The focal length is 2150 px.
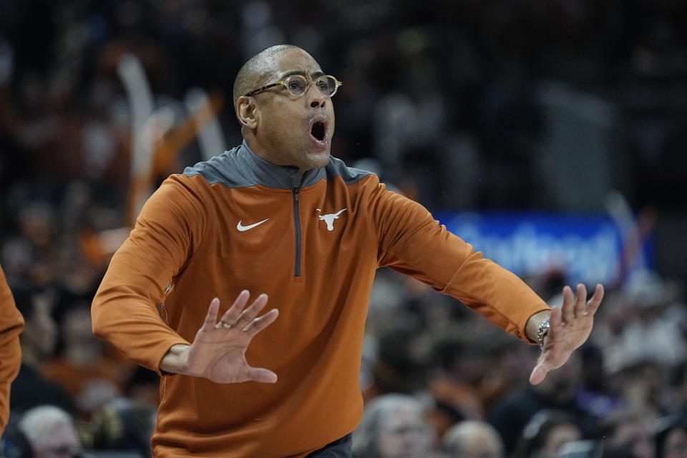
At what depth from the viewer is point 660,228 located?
25.4 meters

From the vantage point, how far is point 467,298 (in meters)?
7.17

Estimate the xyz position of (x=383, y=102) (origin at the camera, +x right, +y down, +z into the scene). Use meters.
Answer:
(0.48, -1.49, 25.37)

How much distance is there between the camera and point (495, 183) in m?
25.3

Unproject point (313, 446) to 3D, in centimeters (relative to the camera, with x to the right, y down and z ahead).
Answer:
(-10, 70, 692)

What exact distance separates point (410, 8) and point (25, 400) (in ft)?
59.5

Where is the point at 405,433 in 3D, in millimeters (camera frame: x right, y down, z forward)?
(306, 1010, 10648)

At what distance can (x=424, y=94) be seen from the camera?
2548 centimetres

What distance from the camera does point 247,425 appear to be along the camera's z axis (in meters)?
6.85

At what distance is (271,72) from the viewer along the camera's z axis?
23.4ft

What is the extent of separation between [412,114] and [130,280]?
18839 millimetres

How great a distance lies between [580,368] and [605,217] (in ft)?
28.7

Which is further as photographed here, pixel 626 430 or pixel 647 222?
pixel 647 222

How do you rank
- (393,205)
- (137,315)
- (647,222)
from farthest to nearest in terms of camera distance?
(647,222), (393,205), (137,315)

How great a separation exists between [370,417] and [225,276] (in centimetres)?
430

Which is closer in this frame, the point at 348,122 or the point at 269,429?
the point at 269,429

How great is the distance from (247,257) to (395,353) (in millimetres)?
7385

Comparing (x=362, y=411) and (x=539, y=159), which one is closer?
(x=362, y=411)

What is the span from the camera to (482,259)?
283 inches

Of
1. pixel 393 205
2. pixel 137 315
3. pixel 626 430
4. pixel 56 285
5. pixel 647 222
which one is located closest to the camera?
pixel 137 315

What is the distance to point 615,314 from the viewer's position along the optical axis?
20406mm

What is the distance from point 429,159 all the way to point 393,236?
17.4m

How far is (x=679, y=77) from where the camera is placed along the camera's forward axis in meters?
26.6
